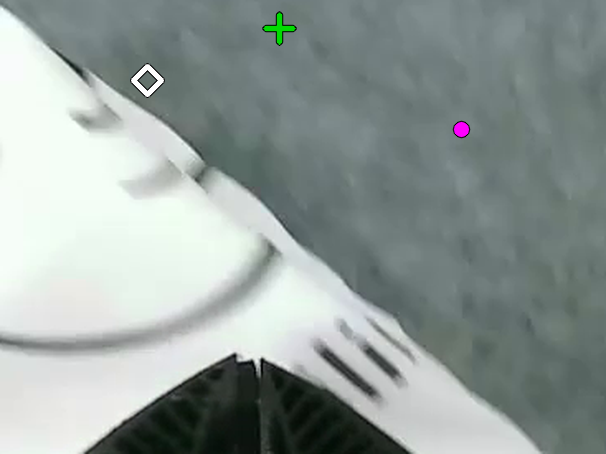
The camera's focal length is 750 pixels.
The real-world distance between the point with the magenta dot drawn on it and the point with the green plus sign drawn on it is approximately 5 centimeters.
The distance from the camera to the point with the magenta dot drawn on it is 17 centimeters.
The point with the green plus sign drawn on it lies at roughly 17 centimeters from the camera.
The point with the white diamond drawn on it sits 17 centimeters from the camera.
